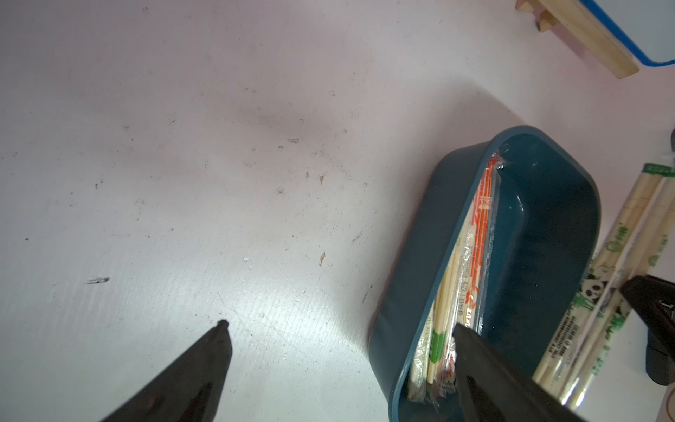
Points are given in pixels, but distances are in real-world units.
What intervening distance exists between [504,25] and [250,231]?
0.30 metres

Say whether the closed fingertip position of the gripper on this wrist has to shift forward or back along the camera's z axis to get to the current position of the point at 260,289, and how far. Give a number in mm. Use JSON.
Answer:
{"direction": "forward", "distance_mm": 90}

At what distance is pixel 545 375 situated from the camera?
0.21 meters

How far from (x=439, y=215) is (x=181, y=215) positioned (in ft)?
0.62

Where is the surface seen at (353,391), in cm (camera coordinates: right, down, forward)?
(1.5, 16.3, 22.4)

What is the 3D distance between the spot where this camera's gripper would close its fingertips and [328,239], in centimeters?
10.7

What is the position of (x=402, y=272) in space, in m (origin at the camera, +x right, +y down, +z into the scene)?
(0.056, 0.052, 0.205)

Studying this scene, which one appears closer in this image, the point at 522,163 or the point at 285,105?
the point at 285,105

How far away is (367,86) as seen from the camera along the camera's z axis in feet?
0.64

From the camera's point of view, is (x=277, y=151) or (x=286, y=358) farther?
(x=286, y=358)

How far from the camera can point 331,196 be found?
0.20 m

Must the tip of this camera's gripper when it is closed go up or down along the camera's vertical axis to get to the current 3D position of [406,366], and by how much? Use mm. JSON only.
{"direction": "down", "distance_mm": 49}

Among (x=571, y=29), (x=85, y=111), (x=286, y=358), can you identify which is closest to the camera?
(x=85, y=111)

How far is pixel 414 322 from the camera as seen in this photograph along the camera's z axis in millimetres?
164

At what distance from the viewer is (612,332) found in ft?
0.69

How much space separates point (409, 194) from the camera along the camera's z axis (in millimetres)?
219

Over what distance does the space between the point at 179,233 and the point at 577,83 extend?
439mm

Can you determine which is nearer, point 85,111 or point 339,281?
point 85,111

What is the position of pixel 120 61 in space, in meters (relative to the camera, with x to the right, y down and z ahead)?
(-0.133, -0.084, 0.143)

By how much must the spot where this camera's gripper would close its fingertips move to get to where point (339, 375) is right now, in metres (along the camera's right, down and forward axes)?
(0.002, 0.094, 0.122)

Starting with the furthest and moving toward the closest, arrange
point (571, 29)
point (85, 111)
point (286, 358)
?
point (571, 29), point (286, 358), point (85, 111)

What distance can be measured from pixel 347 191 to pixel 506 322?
22.7 centimetres

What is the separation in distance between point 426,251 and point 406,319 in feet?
0.17

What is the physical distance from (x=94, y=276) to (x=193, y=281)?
56mm

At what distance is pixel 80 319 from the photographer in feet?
0.49

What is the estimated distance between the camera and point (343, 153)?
0.638 feet

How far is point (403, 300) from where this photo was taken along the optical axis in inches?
7.37
